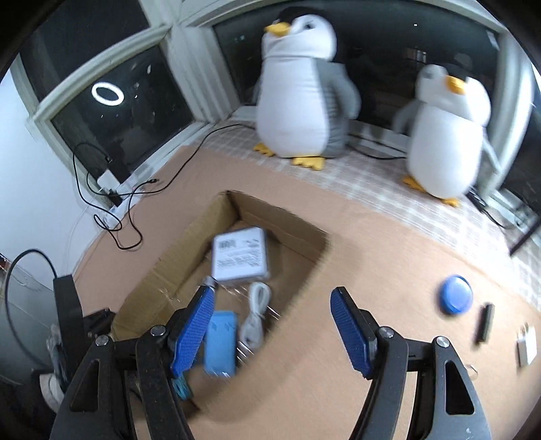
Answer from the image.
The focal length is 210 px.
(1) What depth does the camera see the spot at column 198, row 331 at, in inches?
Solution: 3.5 inches, roughly.
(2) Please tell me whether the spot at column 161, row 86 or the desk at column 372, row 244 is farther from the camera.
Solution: The spot at column 161, row 86, I'd say.
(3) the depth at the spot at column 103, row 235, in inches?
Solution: It's 16.3 inches away.
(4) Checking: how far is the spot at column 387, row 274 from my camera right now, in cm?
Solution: 22.5 centimetres, roughly.
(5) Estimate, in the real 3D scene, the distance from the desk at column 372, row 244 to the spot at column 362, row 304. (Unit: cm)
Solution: I'd say 8.2 centimetres.
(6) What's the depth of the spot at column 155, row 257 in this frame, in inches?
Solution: 12.9 inches or so.
